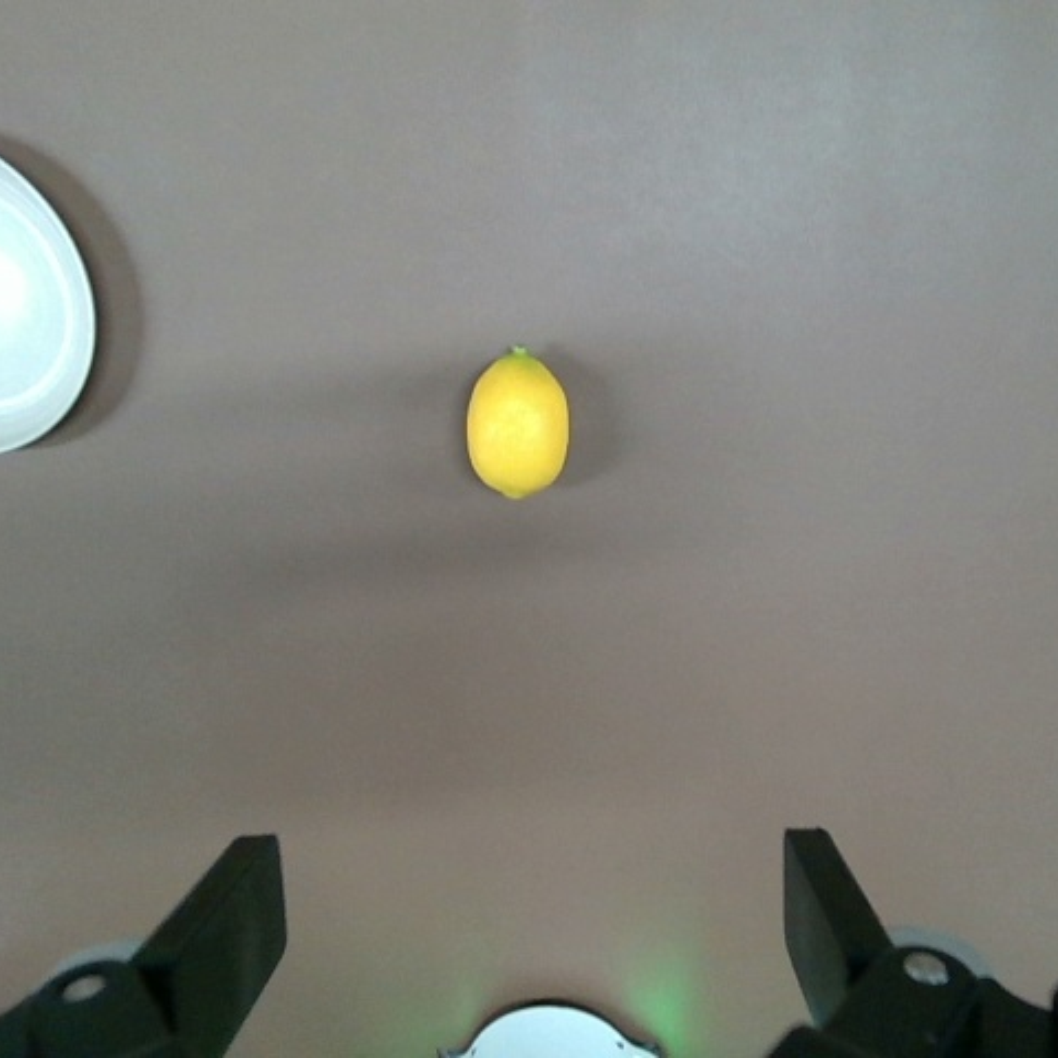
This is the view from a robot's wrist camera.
[request] Does the lemon at (x=521, y=397) stretch wider than 4.3 centimetres?
[reply] Yes
[request] What is the true length of the lemon at (x=521, y=397), not its size in pixels?
[reply] 9.0 centimetres
